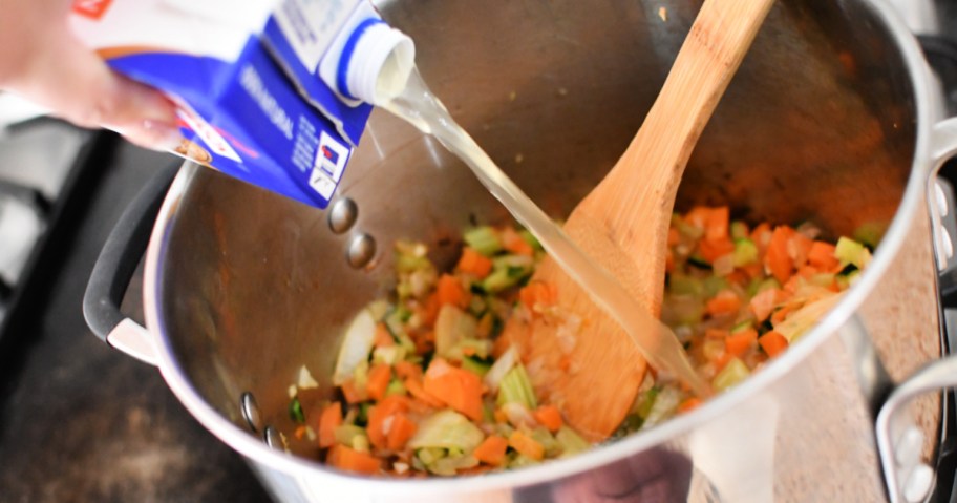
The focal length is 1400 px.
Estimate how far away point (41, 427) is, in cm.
49.7
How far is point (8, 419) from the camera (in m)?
0.502
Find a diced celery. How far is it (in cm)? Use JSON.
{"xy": [447, 433], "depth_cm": 45.7}
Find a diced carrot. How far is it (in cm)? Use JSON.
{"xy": [454, 388], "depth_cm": 47.0}
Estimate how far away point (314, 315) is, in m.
0.477
